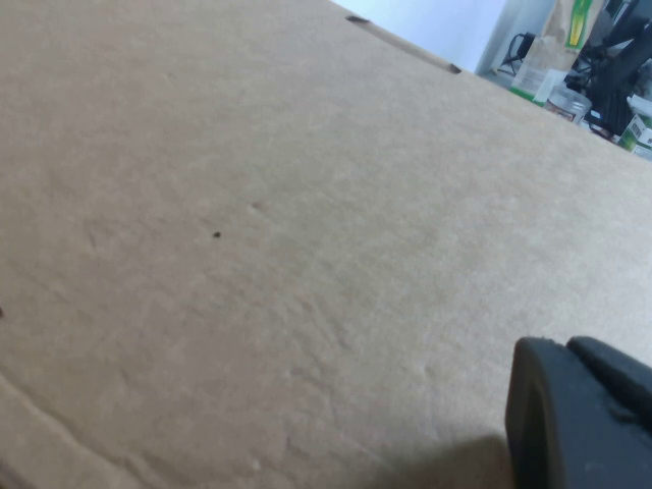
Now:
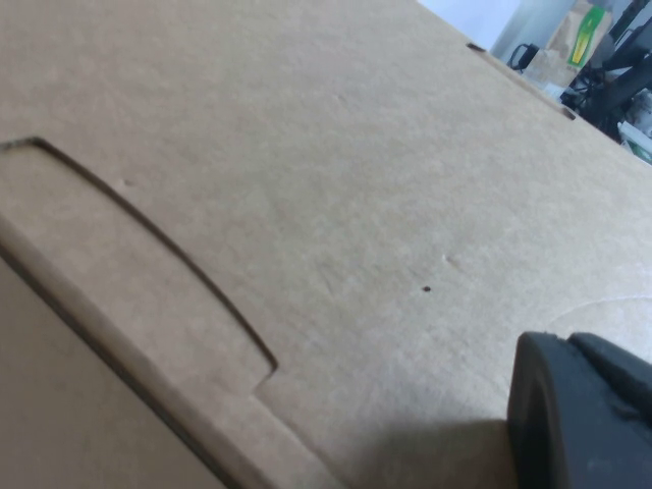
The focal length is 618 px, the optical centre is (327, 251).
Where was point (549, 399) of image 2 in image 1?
on the gripper
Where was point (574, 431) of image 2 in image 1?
on the gripper
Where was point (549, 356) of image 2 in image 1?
on the gripper
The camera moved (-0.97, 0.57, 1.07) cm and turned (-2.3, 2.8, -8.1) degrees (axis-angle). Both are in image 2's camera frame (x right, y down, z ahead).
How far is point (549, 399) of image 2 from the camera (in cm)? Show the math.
Match in image 1: it moves with the camera, so can't triangulate
Depth ≈ 9.0 cm
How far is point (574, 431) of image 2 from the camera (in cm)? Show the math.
Match in image 1: it moves with the camera, so can't triangulate
Depth ≈ 8.3 cm
